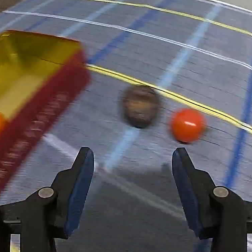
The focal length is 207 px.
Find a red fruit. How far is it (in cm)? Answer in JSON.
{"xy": [187, 125], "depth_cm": 17.1}
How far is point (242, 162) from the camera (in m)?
0.17
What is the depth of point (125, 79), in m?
0.25
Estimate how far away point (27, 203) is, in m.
0.07
